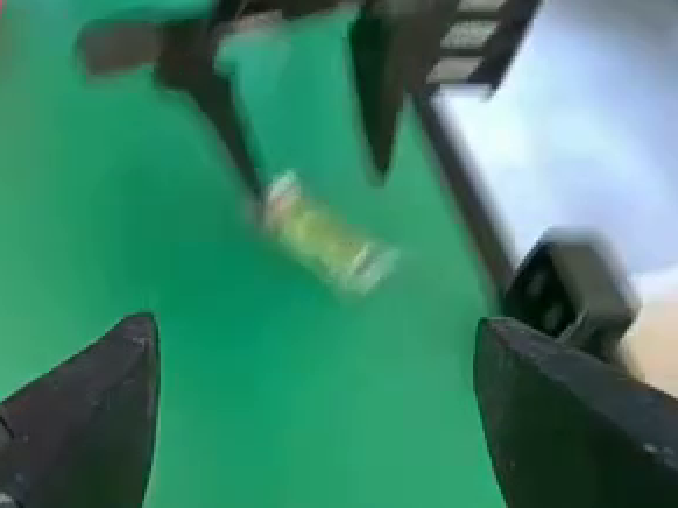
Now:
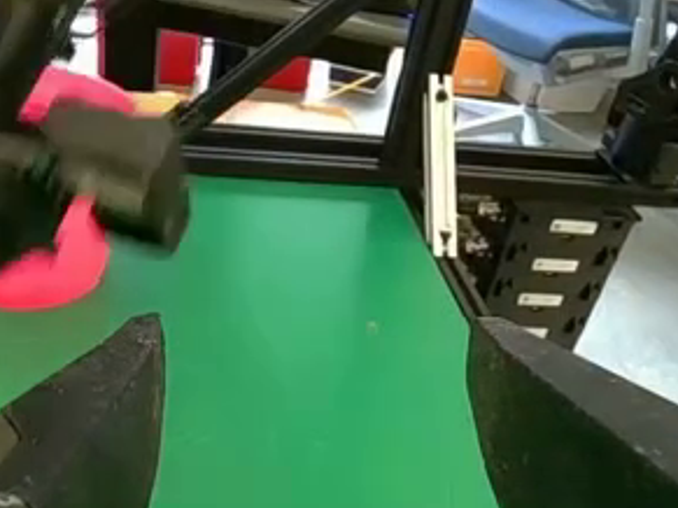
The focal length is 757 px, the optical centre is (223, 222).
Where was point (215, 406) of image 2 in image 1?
[116, 138]
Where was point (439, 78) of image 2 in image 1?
out of view
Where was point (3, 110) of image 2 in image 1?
moved
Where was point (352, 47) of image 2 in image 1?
out of view
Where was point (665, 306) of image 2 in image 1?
[604, 53]
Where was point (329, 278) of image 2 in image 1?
hidden
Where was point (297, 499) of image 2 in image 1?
[195, 221]
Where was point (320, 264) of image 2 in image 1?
out of view
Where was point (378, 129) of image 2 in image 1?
out of view
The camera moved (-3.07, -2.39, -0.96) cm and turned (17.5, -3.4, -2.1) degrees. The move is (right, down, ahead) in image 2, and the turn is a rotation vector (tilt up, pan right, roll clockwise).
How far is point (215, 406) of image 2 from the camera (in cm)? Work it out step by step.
In image 1: (116, 138)
Lens distortion: small
Corrected for the turn = (116, 138) rotated by (-17.5, 3.4, 2.1) degrees = (160, 368)
Disparity in x = 160 - 215 = -55 px
Pixels from centre = 160 - 223 = -63 px
Depth = (focal length × move right - pixels from centre × move ahead) / disparity = (757 × (-3.07) - (-63) × (-0.96)) / (-55) = (-2323.99 - 60.48) / (-55) = -2384.47 / (-55) = 43.4 cm
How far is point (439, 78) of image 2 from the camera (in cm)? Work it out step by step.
In image 1: out of view, so can't triangulate
Estimated depth ≈ 62.6 cm
